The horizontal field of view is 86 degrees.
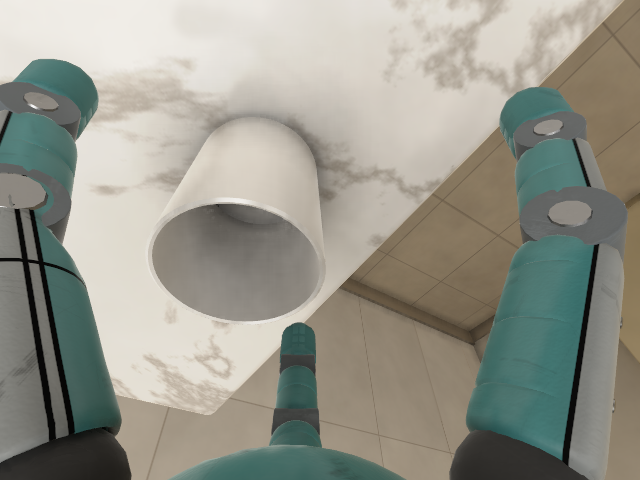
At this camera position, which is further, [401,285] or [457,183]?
[401,285]

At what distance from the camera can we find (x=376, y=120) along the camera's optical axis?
18.1 centimetres

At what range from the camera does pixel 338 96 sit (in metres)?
0.17

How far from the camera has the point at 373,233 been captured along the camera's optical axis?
0.23 meters

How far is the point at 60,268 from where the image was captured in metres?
0.06

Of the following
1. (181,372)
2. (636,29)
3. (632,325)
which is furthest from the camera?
(632,325)

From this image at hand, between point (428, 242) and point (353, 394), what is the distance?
0.62 metres

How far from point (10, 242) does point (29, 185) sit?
0.01m

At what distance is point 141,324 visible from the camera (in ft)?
0.94

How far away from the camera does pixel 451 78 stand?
169mm

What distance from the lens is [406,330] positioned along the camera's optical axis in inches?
56.90

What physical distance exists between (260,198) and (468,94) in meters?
0.12

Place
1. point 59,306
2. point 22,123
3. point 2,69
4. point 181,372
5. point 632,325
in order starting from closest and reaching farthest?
point 59,306 → point 22,123 → point 2,69 → point 181,372 → point 632,325

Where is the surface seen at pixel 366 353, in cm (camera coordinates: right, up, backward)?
(16.4, -40.0, -121.4)

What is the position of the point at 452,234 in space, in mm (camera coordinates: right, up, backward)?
(502, 21, -1306)

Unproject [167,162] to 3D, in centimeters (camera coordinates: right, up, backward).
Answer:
(-8.5, 4.3, -19.3)

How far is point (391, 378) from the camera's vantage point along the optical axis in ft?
3.94

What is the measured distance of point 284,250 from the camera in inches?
7.44

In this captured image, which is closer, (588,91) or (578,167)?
(578,167)

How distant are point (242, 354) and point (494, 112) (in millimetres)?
276

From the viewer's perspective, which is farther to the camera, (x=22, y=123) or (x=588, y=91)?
(x=588, y=91)

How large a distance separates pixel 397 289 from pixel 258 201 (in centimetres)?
144.6

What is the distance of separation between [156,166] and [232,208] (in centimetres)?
4.7
